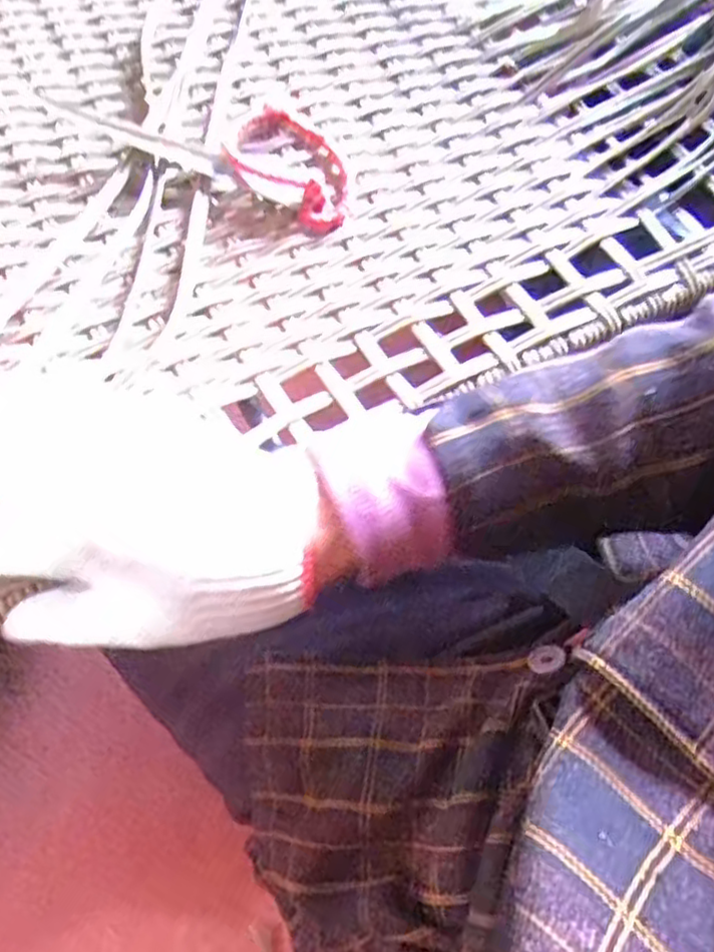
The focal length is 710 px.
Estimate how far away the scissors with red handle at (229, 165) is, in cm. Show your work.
Edges: (42, 96), (333, 232)
True span ≈ 18.2 cm
Apparent span = sqrt((333 - 42)^2 + (232 - 96)^2) = 321 px
Depth = focal length * true span / apparent span = 710 * 18.2 / 321 = 40.3 cm
